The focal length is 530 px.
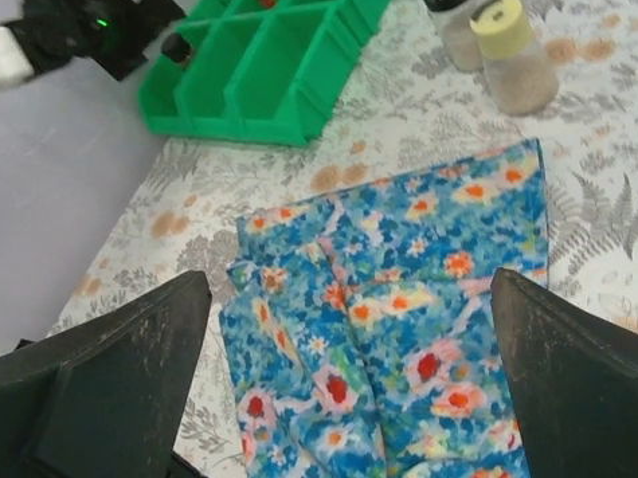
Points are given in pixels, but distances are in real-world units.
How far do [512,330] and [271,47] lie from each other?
2.167 ft

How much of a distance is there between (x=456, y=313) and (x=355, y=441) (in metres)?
0.132

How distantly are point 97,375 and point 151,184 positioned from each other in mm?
798

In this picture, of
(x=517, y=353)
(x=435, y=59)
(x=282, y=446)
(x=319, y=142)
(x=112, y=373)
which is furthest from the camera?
(x=319, y=142)

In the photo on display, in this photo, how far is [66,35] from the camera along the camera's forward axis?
1.854ft

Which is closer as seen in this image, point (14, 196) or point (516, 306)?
point (516, 306)

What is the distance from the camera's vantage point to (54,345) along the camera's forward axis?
0.093 meters

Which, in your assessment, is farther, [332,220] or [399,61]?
[399,61]

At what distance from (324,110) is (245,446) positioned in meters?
0.395

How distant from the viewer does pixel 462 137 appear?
1.768ft

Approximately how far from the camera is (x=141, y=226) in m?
0.806

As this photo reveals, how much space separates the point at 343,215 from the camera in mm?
563

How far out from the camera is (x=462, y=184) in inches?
19.62

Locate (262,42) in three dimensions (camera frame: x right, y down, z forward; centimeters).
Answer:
(-7.5, -26.4, 70.2)

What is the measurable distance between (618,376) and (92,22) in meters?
0.659

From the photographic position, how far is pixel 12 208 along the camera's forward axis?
0.776 meters

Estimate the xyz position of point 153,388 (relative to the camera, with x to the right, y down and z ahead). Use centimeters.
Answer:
(-3.4, 3.1, 11.2)

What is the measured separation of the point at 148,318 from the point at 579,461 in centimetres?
8.6

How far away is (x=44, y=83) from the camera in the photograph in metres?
0.774

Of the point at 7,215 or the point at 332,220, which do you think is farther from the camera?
the point at 7,215

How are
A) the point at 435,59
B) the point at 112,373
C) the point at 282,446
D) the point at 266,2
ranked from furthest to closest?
1. the point at 266,2
2. the point at 435,59
3. the point at 282,446
4. the point at 112,373

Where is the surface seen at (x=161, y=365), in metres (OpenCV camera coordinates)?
(-0.033, 0.027, 0.116)

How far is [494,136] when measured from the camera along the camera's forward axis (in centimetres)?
51.8
